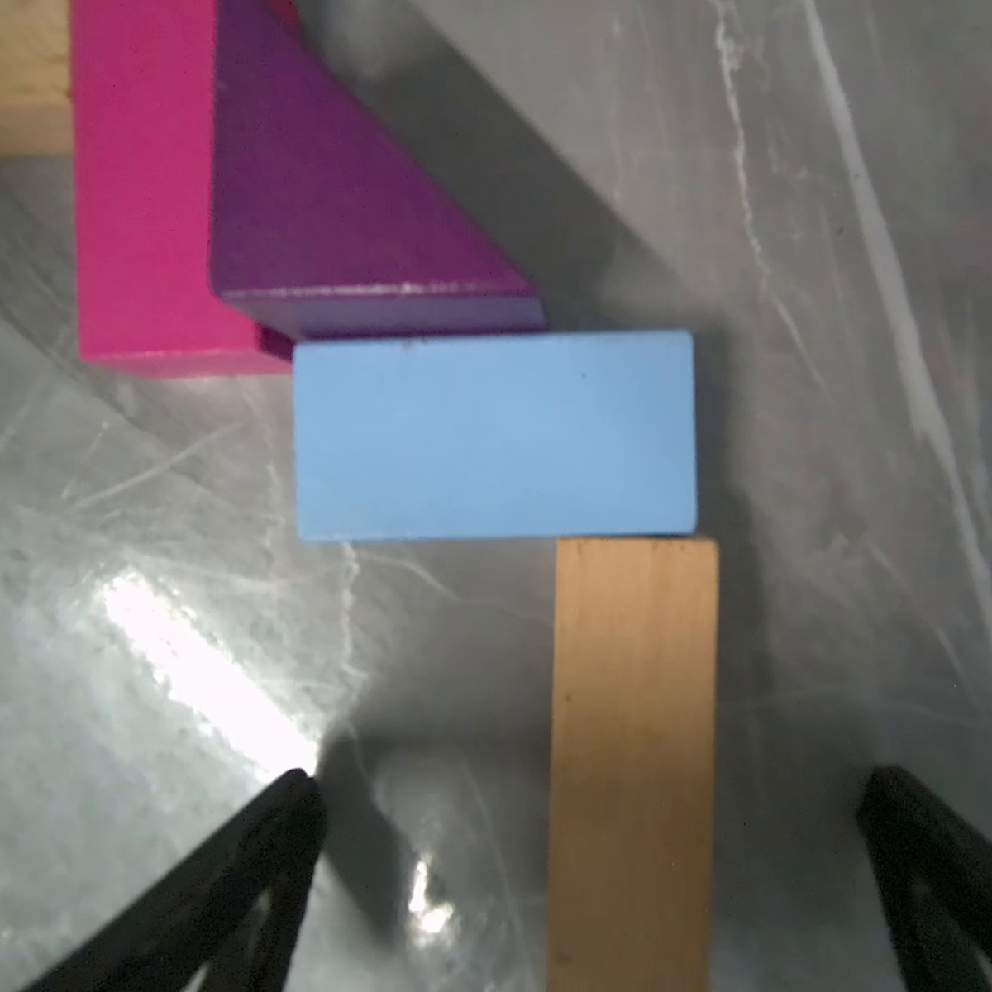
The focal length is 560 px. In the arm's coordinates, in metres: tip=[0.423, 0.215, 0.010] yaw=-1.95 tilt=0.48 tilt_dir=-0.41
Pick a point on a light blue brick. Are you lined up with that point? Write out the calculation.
Light blue brick: pixel (493, 435)
Spot straight below the gripper: (566, 806)
Error right in the image ≈ -0.011 m
Error up in the image ≈ 0.057 m
Image right, in the arm's axes = (cos(yaw), sin(yaw)) = (cos(-1.95), sin(-1.95)) = (-0.370, -0.929)
Image up, in the arm's axes = (-sin(yaw), cos(yaw)) = (0.929, -0.370)
Move = error right × image right + error up × image up = -0.011 × (-0.370, -0.929) + 0.057 × (0.929, -0.370) = (0.057, -0.011) m
New position = tip + move = (0.423, 0.215) + (0.057, -0.011) = (0.480, 0.204) m
Distance to move = √(0.057² + (-0.011)²) = 0.058 m
Lined up (within 0.02 m)? 0.058 ≥ 0.02, so no
